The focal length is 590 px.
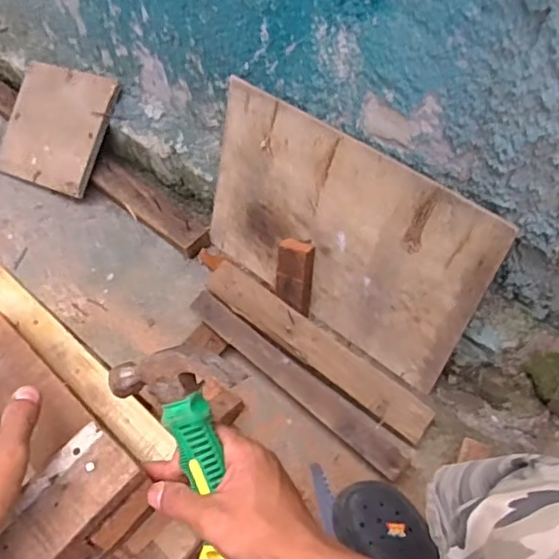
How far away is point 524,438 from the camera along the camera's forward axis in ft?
3.019

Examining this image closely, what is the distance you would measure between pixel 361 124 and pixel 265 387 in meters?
0.449

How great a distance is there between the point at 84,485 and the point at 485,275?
60.6cm

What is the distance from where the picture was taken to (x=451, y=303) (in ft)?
2.829

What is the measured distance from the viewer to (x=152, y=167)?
1228 mm

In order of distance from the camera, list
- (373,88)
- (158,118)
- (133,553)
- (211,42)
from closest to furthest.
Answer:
(133,553), (373,88), (211,42), (158,118)

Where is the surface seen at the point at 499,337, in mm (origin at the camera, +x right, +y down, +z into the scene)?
(337, 88, 890)

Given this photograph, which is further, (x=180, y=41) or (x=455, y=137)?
(x=180, y=41)

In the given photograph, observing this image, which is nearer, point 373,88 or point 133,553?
point 133,553

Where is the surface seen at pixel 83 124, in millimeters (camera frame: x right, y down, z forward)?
(-399, -317, 1213)

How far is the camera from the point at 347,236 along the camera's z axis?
3.069 ft

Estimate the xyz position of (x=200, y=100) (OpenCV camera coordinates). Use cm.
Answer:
(-14.5, -32.8, 108.6)

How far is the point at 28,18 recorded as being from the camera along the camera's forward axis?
133.1 centimetres

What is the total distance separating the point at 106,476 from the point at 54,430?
65 millimetres

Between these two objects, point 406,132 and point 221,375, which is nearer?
point 221,375

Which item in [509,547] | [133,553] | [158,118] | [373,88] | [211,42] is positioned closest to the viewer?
[509,547]

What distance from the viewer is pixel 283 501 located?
39.1 cm

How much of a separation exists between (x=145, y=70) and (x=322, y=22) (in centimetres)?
51.3

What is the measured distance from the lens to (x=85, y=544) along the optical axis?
0.401m

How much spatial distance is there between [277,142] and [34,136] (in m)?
0.616

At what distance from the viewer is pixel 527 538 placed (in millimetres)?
346

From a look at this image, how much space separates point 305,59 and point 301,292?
0.373 metres

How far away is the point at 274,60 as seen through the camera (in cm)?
86.5
